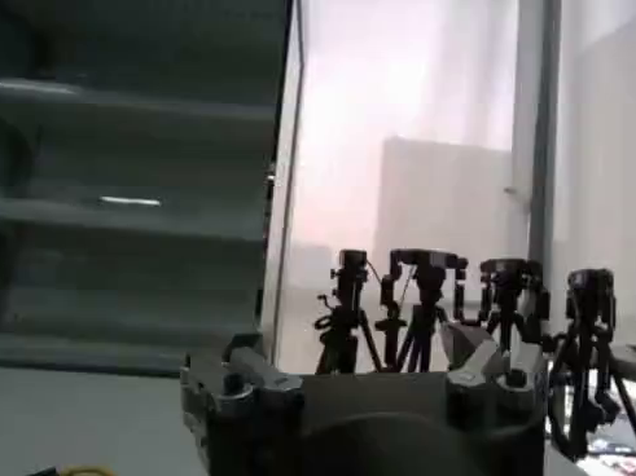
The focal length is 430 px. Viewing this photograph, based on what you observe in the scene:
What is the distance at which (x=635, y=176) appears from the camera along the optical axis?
5.916 ft

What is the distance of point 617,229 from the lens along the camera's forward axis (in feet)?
5.864

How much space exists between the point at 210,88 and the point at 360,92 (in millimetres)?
620

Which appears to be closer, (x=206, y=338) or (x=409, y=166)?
(x=206, y=338)

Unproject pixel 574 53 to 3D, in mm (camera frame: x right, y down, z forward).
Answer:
(1158, -834, 1856)

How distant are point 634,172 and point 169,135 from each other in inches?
76.22

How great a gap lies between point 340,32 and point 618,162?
1357mm

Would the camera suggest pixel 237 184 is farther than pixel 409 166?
No

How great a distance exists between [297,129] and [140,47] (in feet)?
2.102

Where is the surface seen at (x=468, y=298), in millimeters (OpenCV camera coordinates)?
(605, 241, 1681)

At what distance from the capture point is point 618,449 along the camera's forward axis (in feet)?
4.638

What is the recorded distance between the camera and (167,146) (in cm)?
159.5

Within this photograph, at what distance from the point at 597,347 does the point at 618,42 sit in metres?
1.468

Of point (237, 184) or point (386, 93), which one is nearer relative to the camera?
point (237, 184)

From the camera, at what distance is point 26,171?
5.180ft

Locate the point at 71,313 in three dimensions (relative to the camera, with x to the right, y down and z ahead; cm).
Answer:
(-83.6, 25.8, 151.6)

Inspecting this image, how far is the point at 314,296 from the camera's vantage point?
1.615 m

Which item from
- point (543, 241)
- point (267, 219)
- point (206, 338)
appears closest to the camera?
point (267, 219)

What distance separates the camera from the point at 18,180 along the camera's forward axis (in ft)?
5.134

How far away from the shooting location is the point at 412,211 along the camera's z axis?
1.796 metres

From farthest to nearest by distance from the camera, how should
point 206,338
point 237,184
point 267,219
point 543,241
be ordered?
1. point 543,241
2. point 237,184
3. point 206,338
4. point 267,219

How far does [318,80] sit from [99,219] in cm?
106.6

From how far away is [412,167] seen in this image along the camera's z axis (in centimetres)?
181.4
